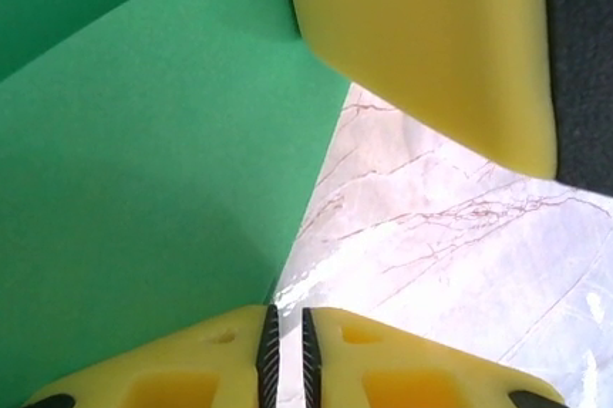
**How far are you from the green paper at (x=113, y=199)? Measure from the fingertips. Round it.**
Approximately 4 centimetres

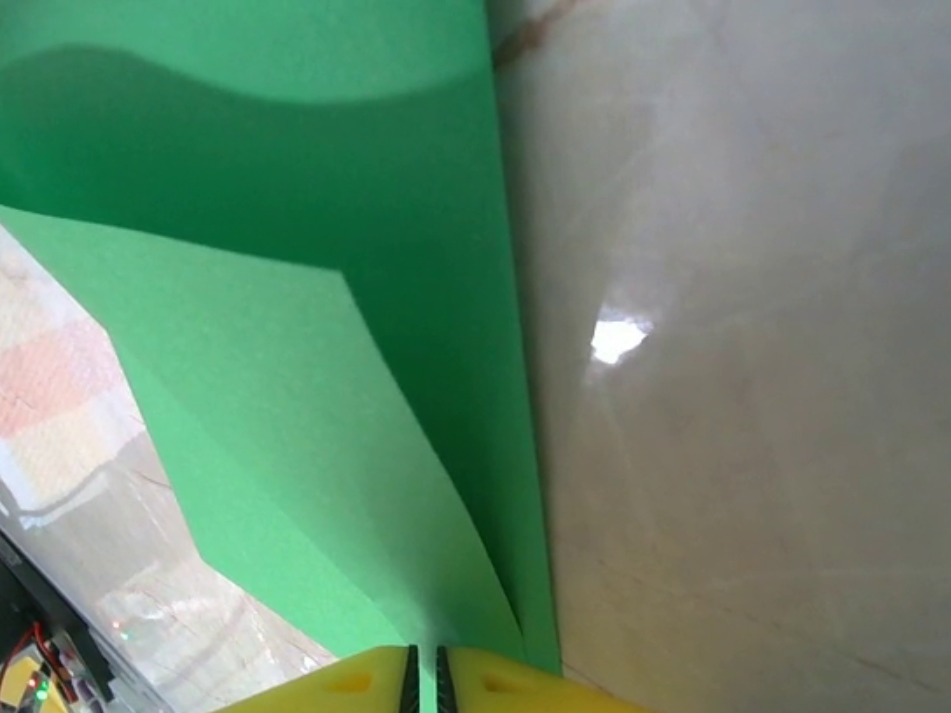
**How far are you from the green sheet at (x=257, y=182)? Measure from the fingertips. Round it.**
Approximately 7 centimetres

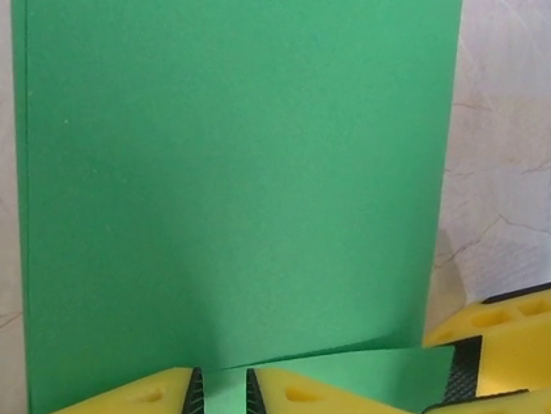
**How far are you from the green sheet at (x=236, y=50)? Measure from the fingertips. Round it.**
Approximately 6 centimetres

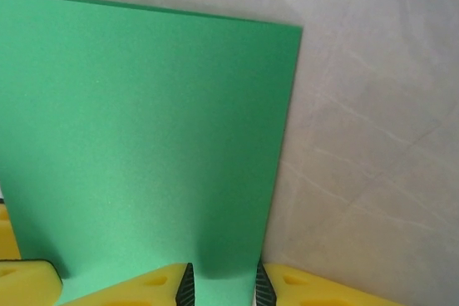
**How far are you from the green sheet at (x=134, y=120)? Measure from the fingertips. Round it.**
Approximately 5 centimetres

